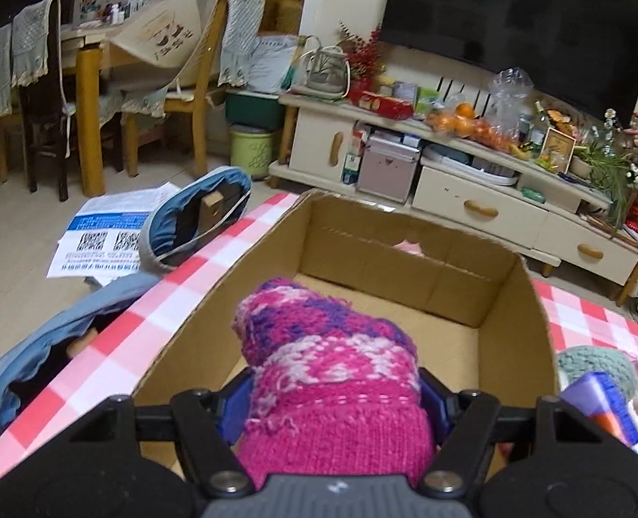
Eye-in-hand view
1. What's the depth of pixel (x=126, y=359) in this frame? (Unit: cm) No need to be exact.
24 centimeters
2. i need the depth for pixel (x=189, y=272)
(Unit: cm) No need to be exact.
33 centimeters
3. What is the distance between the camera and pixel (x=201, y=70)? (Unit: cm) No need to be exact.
109 centimeters
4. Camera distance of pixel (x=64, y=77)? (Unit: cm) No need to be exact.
94 centimeters
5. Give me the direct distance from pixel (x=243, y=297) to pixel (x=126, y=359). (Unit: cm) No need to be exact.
11 centimeters
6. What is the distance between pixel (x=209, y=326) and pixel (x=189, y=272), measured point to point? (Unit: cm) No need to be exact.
15 centimeters
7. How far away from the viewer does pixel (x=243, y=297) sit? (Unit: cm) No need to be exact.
23 centimeters
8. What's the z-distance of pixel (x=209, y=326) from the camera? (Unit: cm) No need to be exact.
19 centimeters
